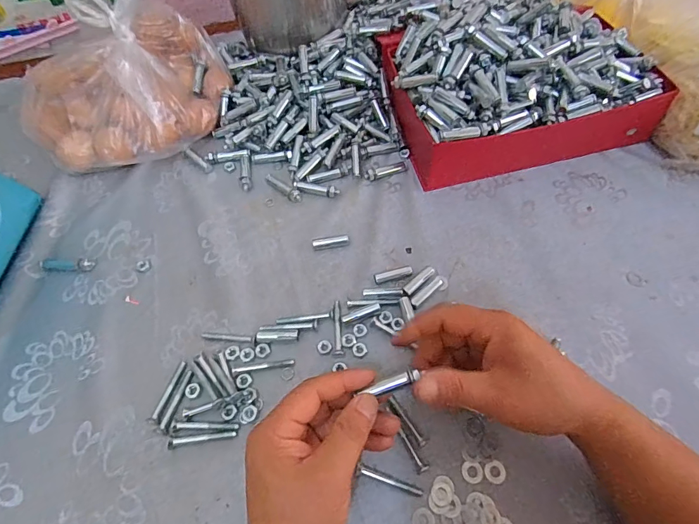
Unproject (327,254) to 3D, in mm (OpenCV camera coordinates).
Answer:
(-23, -11, 455)

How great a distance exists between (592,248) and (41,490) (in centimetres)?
55.4

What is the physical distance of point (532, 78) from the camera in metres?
0.426

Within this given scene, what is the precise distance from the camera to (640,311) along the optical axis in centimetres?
40.2

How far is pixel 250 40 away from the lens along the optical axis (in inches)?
23.22

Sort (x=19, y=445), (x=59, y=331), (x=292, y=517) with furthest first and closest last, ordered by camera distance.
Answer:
(x=59, y=331), (x=19, y=445), (x=292, y=517)

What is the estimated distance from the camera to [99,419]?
1.271 ft

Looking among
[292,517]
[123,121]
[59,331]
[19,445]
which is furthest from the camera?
[123,121]

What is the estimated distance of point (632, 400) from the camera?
368mm

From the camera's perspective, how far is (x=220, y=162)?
52.4 centimetres

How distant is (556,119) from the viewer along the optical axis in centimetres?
43.1

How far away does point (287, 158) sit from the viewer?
1.688ft

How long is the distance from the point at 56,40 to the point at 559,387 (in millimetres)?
841

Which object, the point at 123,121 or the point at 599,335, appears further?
the point at 123,121

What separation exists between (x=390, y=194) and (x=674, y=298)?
0.313 metres

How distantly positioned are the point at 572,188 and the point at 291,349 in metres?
0.370

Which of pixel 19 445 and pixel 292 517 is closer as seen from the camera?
pixel 292 517

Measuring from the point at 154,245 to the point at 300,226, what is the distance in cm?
16.3

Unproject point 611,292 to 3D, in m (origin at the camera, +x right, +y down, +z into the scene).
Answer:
(0.265, 0.029, 0.415)

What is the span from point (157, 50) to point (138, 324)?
34.9 centimetres

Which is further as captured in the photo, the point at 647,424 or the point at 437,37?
the point at 437,37

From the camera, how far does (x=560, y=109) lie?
433mm

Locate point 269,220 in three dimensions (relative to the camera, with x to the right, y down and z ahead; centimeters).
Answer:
(-9.0, -5.0, 48.1)
